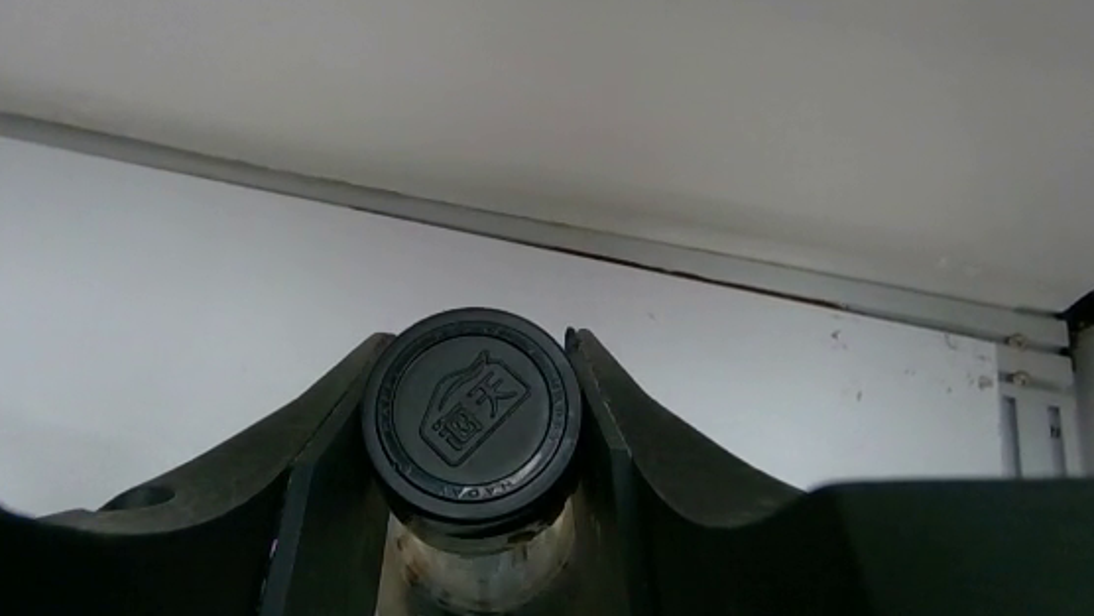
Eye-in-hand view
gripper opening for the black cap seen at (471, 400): 2.9 cm
